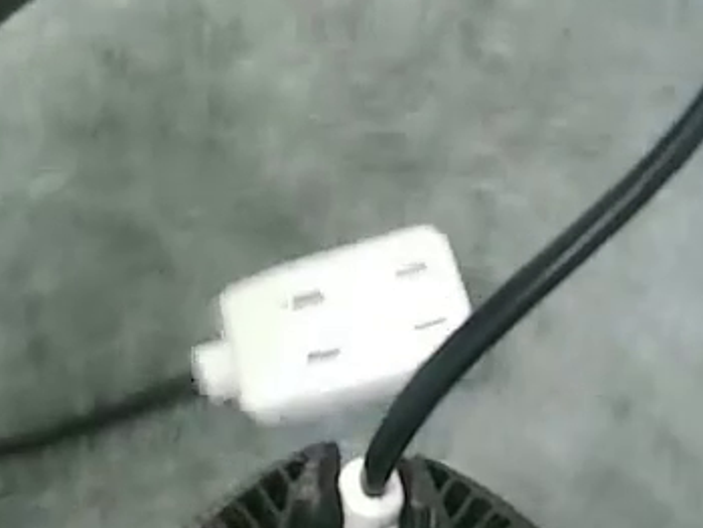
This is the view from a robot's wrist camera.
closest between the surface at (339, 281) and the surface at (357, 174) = The surface at (339, 281).
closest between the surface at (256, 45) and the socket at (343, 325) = The socket at (343, 325).
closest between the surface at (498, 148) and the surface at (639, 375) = The surface at (639, 375).
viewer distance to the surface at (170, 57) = 24.4 cm.
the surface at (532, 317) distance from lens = 21.7 cm.
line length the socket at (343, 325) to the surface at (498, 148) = 7.8 cm.
